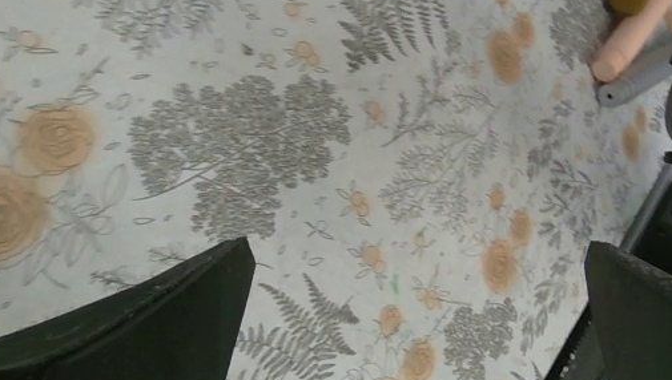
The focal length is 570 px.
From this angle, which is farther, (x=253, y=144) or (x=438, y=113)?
(x=438, y=113)

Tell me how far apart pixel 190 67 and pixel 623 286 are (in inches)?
9.80

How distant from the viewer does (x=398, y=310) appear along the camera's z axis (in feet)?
1.221

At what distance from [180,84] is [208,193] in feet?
0.186

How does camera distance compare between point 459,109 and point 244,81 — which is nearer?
point 244,81

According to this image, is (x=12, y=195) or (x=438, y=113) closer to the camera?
(x=12, y=195)

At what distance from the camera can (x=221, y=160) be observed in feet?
1.023

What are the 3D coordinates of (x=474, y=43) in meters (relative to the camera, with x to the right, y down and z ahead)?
(0.109, -0.115, 0.437)

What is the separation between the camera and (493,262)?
1.415 ft

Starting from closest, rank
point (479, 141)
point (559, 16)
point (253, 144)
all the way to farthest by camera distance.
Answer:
1. point (253, 144)
2. point (479, 141)
3. point (559, 16)

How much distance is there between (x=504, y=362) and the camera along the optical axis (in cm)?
43.1

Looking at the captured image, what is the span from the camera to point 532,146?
1.549 feet

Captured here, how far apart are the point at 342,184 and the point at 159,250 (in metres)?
0.114

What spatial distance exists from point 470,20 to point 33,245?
0.330 m

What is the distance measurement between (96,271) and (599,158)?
45.6 centimetres

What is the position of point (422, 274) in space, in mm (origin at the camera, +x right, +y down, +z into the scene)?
(60, 58, 387)

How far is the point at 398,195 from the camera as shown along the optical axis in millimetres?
380

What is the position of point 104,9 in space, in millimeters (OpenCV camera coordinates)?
(-106, -84, 284)

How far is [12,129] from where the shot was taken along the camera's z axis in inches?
10.26

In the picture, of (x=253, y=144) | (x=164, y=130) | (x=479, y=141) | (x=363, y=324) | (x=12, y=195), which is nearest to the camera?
(x=12, y=195)

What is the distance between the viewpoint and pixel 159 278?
119mm

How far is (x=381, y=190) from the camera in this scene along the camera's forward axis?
0.372m

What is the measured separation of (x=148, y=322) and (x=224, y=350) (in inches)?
1.56
